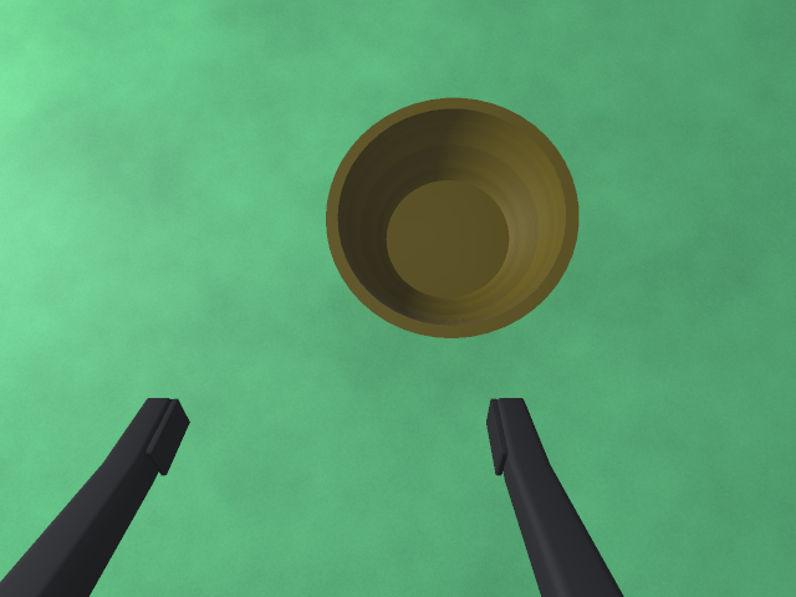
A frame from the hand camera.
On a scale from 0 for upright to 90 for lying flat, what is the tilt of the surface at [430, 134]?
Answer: 23 deg
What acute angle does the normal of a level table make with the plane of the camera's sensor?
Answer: 79 deg
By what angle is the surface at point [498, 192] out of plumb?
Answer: 36 deg
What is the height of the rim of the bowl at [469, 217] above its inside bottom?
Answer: 3 centimeters
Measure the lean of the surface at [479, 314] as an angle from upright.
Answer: 22 deg
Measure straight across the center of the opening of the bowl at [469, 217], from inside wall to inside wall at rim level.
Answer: 7 centimeters
